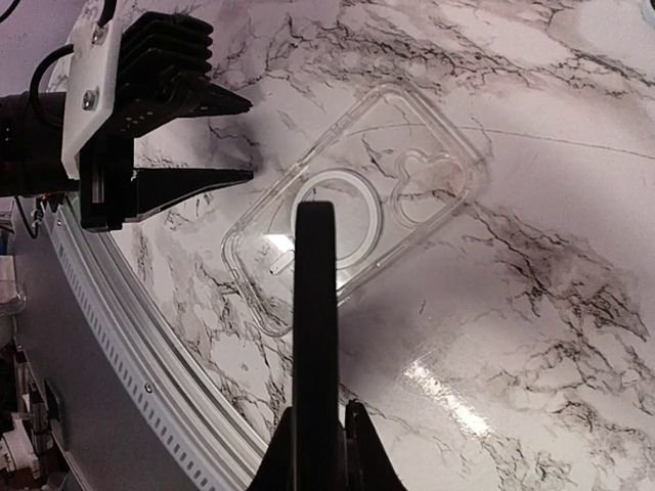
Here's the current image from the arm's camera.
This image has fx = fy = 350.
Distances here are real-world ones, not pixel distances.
> From pixel <356, 194>, how far is pixel <305, 216>?
Looks like 0.121 metres.
> between pixel <258, 316> and pixel <156, 210> which is further from camera
Probably pixel <258, 316>.
> Who's farther from the camera here, pixel <356, 194> or pixel <108, 117>?
It would be pixel <356, 194>.
> Need to know the nearer one: pixel <305, 216> or pixel <62, 276>.
Pixel <305, 216> sits closer.
> How far from the camera would you say pixel <52, 142> is?
Roughly 0.134 metres from the viewpoint.
